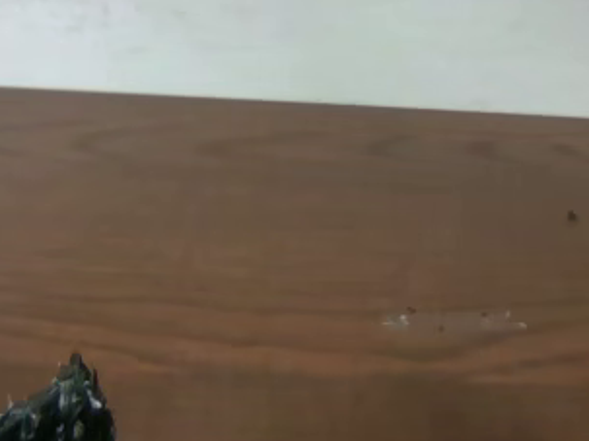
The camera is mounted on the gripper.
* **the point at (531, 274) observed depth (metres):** 0.382
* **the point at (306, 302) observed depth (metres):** 0.373
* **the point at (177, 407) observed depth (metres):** 0.316
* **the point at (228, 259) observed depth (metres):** 0.412
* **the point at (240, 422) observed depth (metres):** 0.306
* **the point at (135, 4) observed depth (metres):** 0.590
